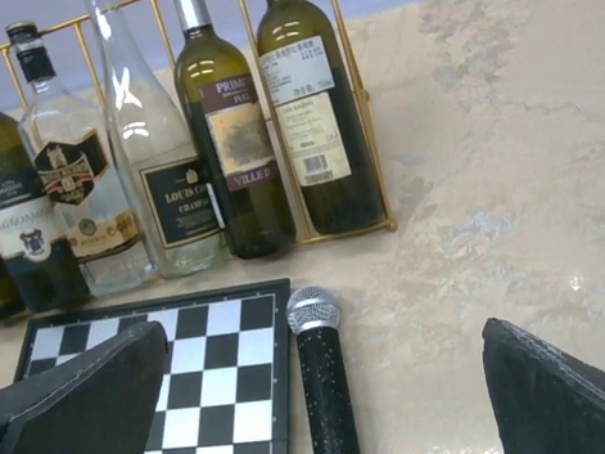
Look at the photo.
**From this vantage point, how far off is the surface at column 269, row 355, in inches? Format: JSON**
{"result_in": 20.4}

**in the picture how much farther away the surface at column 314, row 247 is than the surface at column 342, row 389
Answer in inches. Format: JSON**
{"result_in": 4.9}

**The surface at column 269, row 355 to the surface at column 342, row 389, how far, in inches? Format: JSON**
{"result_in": 3.3}

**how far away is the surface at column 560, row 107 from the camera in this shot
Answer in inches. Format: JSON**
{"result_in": 23.0}

